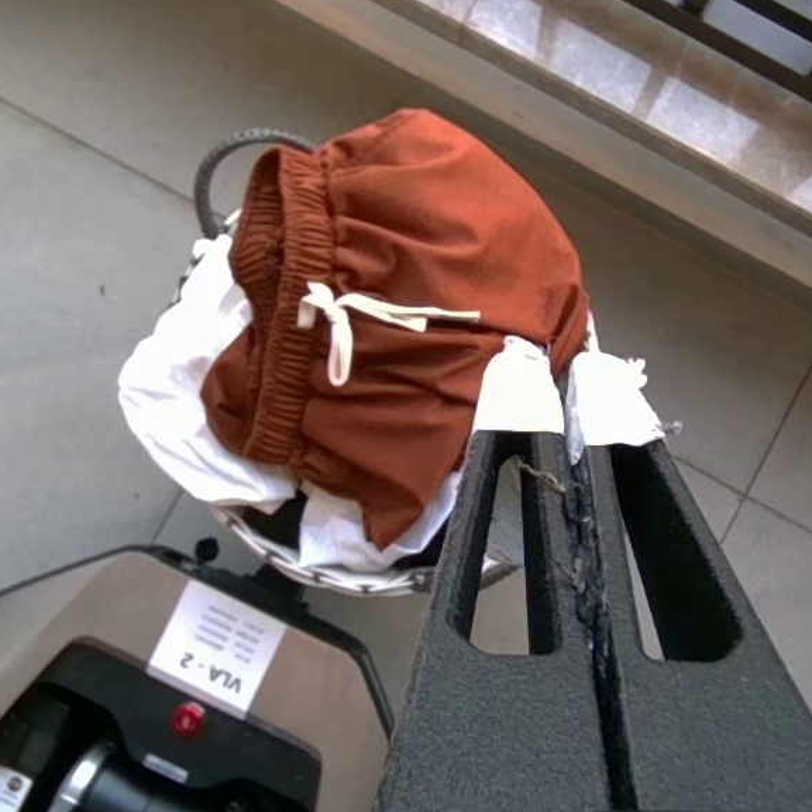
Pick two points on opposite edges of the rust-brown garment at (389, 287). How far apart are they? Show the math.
True size ≈ 31.7 cm
Edge pixels: (230, 448), (508, 167)
Apparent size = √((508 - 230)² + (448 - 167)²) = 395 px
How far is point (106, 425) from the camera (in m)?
1.131
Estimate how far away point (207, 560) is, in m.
0.938
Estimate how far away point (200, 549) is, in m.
0.939
